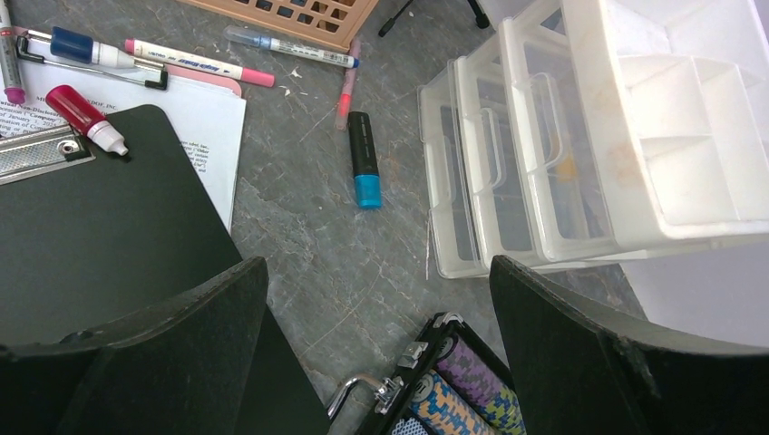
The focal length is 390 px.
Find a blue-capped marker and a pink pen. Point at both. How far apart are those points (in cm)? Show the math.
Blue-capped marker: at (359, 126), depth ≈ 41.0 cm
Pink pen: at (345, 100), depth ≈ 41.1 cm
Gap in the image plane ≈ 3.1 cm
Depth gap = 41.1 - 41.0 = 0.1 cm
Distance = √(gap in the image plane² + depth gap²) = √(3.1² + 0.1²) = 3.1 cm
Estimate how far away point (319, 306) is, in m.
0.357
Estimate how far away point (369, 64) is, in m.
0.454
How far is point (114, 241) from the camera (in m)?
0.287
